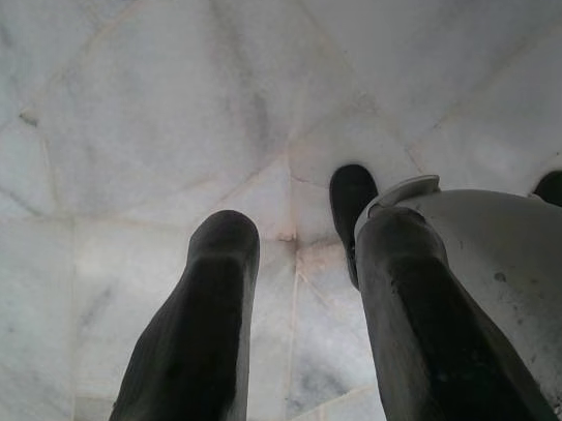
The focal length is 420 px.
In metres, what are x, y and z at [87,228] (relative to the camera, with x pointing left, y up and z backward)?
(0.289, -0.026, -0.622)

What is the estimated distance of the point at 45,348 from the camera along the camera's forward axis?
658mm

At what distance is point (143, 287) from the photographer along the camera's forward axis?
0.63m

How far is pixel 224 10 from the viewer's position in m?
0.56

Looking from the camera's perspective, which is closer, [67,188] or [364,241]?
[364,241]

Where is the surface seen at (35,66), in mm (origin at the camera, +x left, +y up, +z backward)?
(346, 203, -589)

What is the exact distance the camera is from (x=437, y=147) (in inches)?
22.33

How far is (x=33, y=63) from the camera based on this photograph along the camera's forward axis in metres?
0.59

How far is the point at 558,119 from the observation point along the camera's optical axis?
551 mm

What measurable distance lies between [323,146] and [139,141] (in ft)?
0.85

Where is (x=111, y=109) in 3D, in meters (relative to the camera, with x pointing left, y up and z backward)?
(0.239, 0.143, -0.591)

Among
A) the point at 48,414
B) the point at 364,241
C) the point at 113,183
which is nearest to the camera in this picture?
the point at 364,241

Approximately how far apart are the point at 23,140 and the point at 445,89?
597 mm

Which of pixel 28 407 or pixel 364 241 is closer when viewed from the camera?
pixel 364 241

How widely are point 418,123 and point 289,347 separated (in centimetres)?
36.8

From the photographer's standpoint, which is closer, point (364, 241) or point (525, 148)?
point (364, 241)

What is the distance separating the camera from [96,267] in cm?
63.2

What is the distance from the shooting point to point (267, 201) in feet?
1.96

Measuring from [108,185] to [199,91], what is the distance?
191mm

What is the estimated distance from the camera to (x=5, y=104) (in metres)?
0.60

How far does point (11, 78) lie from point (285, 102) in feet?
1.28

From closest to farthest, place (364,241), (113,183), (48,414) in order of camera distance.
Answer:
(364,241)
(113,183)
(48,414)

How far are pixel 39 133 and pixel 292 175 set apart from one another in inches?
14.59
